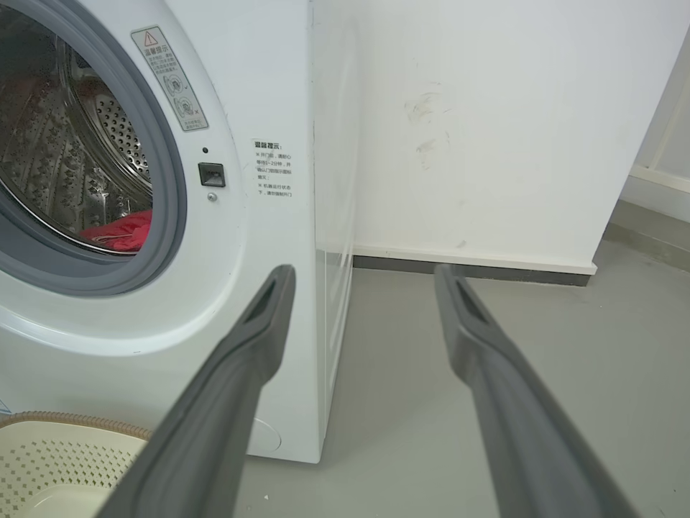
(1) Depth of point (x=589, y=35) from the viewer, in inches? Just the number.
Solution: 26.2
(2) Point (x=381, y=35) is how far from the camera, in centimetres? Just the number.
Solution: 73.8
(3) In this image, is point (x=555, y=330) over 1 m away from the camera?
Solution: no
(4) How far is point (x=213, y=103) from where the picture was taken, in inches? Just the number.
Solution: 11.6
